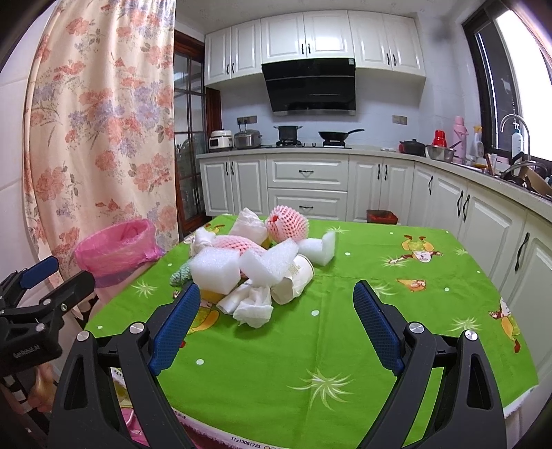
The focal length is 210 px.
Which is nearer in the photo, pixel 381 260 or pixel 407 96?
pixel 381 260

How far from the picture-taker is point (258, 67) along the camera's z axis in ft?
5.58

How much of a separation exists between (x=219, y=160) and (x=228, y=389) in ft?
6.83

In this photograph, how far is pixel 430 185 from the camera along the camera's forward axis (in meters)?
1.16

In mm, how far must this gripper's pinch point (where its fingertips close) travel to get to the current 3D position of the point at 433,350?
95

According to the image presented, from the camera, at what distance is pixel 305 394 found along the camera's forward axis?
18.6cm

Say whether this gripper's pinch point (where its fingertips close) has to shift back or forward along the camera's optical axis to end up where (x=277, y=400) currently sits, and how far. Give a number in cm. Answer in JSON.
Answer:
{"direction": "forward", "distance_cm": 5.2}

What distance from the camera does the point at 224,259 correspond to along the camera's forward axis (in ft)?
1.04

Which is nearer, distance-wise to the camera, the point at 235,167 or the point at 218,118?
the point at 235,167

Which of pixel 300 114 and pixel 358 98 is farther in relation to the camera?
pixel 300 114

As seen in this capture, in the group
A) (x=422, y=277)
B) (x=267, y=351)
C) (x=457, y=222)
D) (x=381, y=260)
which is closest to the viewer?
(x=267, y=351)

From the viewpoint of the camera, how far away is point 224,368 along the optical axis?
0.732 feet

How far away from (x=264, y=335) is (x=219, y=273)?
4.37 inches

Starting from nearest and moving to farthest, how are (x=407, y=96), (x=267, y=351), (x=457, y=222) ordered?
(x=267, y=351) < (x=457, y=222) < (x=407, y=96)

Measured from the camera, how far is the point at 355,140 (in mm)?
2028

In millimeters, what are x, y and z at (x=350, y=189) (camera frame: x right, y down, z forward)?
(627, -338, 1740)

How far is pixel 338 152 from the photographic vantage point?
1649 millimetres

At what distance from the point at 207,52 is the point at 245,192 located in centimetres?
179.3

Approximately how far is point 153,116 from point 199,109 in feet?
6.08

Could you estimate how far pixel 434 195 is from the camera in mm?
1078

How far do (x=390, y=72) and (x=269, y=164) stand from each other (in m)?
1.52

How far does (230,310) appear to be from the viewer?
0.29 meters

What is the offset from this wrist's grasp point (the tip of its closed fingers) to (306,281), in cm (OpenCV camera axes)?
(5.1, 5.7, 23.4)

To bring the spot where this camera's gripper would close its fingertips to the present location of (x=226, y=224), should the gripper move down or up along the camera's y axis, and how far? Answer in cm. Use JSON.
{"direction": "up", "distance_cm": 4.9}

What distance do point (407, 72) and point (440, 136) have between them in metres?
0.78

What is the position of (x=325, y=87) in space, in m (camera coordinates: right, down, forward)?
(0.475, -1.384, 1.725)

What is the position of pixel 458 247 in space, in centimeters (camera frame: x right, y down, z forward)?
(51.1, 5.3, 43.5)
